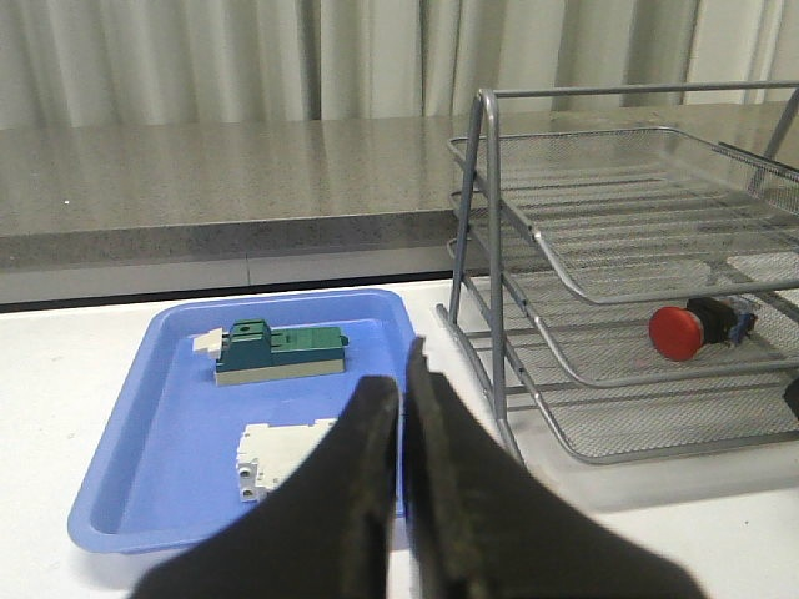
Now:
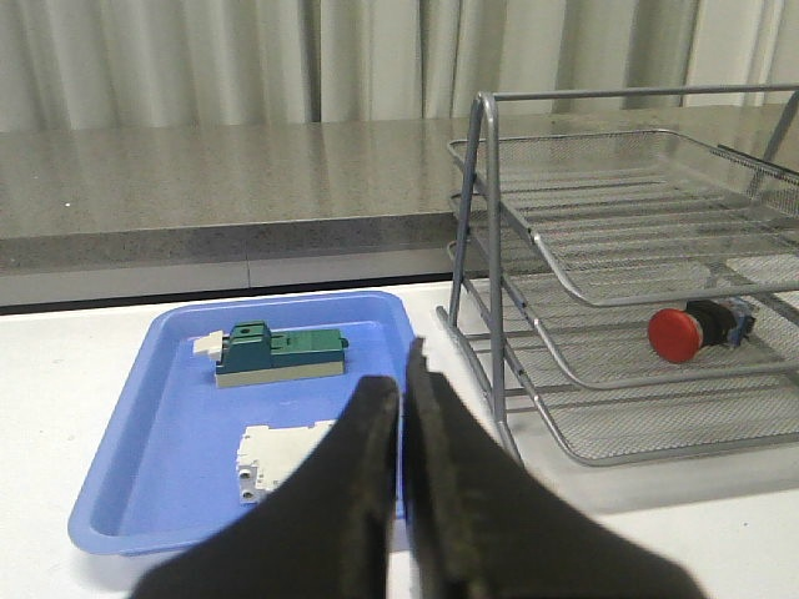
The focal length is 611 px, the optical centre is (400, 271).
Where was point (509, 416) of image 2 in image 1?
[510, 414]
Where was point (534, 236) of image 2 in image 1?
[535, 233]
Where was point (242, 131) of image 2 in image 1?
[242, 129]
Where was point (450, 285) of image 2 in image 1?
[450, 283]
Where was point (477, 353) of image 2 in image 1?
[477, 351]
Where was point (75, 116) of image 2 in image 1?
[74, 114]
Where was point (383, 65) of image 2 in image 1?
[383, 63]
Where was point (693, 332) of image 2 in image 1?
[694, 330]
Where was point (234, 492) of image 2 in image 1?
[234, 490]
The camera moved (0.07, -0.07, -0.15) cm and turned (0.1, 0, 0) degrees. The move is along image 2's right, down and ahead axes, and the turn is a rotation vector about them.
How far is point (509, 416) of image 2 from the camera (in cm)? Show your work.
Same point in image 1: (510, 414)
Lens distortion: small
Corrected for the turn = (510, 414) rotated by (-0.1, 0, 0) degrees = (510, 415)
Disparity in x = 510 - 509 = 1 px, too small to triangulate
Estimated depth ≈ 53.4 cm
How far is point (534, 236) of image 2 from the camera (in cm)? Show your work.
Same point in image 1: (535, 233)
Lens distortion: small
Corrected for the turn = (535, 233) rotated by (-0.1, 0, 0) degrees = (535, 234)
Disparity in y = 234 - 236 = -2 px, too small to triangulate
Estimated depth ≈ 40.6 cm
